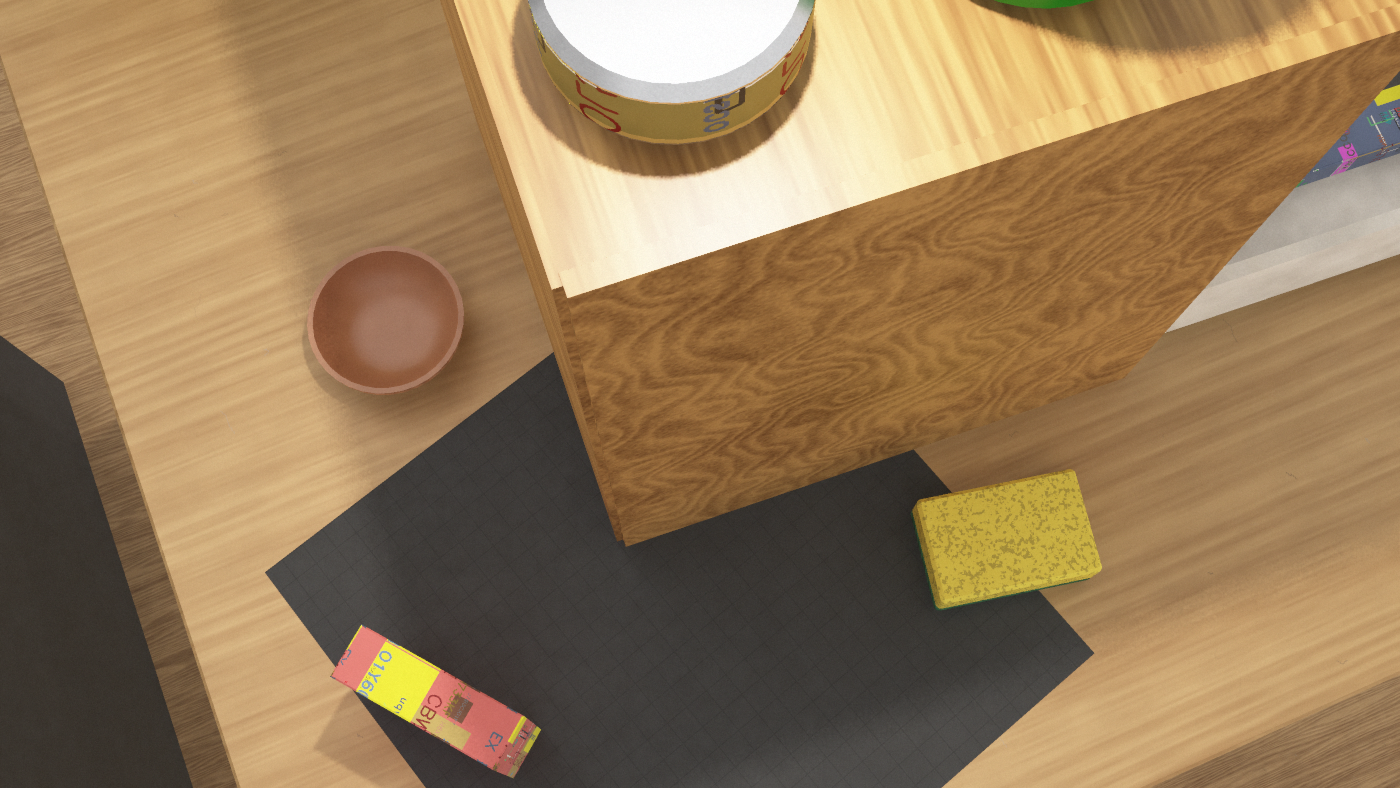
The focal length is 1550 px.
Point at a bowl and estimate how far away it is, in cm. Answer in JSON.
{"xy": [386, 320], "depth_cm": 85.2}
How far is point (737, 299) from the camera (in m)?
0.51
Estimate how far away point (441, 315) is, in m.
0.85
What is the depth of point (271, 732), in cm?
79.2
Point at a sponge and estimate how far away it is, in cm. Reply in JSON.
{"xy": [1005, 539], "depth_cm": 79.4}
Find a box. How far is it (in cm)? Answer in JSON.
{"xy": [436, 702], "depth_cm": 71.5}
